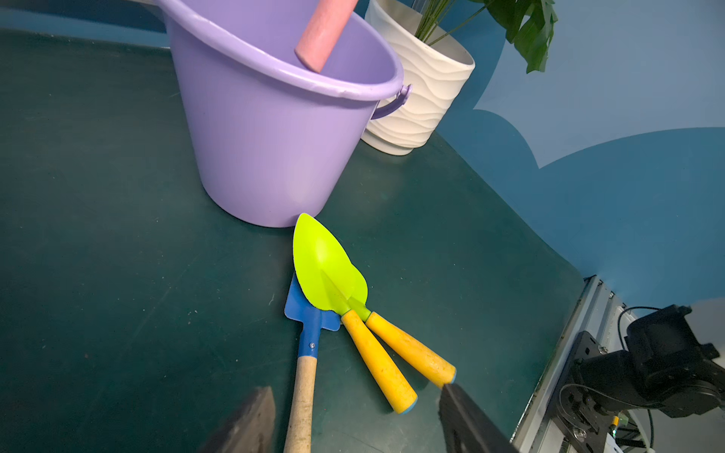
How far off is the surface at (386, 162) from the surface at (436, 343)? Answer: approximately 29.2 centimetres
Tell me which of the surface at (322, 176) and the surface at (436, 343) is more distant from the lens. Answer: the surface at (436, 343)
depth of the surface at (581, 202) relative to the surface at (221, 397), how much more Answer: approximately 31.3 centimetres
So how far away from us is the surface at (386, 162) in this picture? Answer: approximately 45.5 centimetres
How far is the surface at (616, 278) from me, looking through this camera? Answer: approximately 51.0 centimetres
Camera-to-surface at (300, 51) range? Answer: approximately 19.3 centimetres
